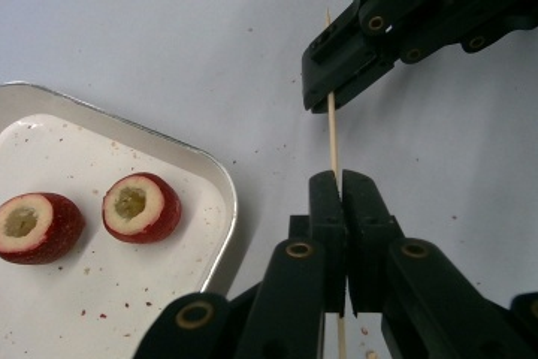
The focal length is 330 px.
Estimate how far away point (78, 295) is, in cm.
14.1
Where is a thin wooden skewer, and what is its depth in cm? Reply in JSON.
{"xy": [329, 96], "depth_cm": 13.6}
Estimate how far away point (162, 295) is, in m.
0.140
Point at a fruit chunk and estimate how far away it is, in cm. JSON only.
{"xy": [38, 222], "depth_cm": 13.5}
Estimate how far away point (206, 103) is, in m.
0.174
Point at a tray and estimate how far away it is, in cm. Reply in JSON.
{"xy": [75, 307], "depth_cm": 14.0}
